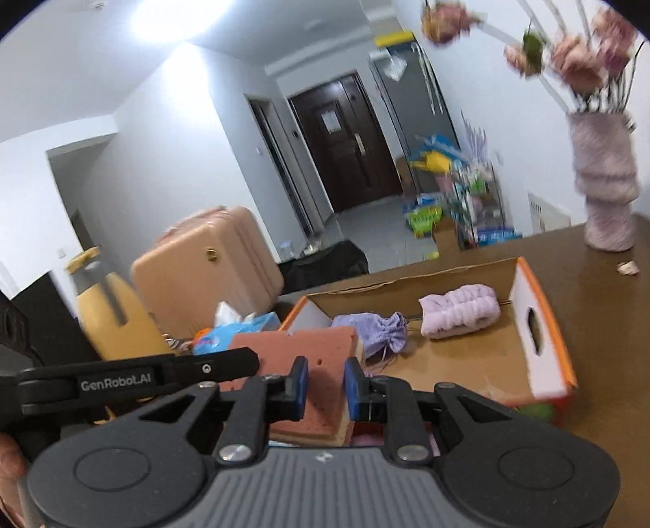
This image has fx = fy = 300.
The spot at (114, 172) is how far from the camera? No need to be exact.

~2.77 m

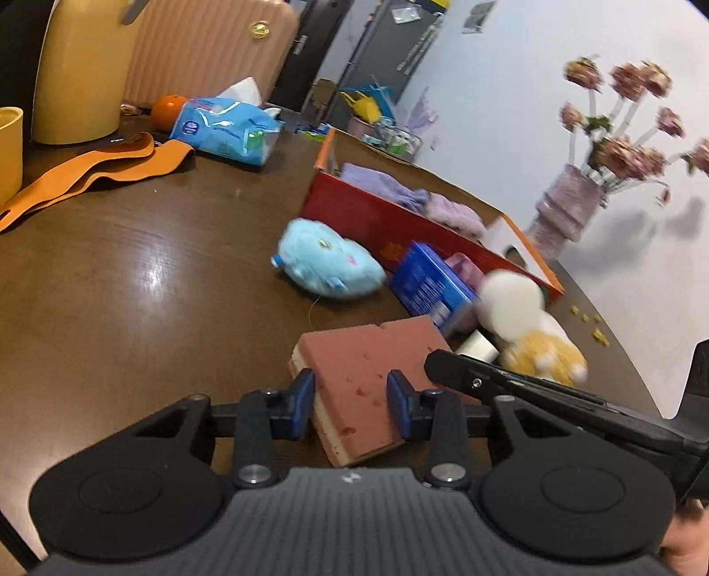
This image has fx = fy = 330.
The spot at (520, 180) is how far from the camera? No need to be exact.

~1.10 m

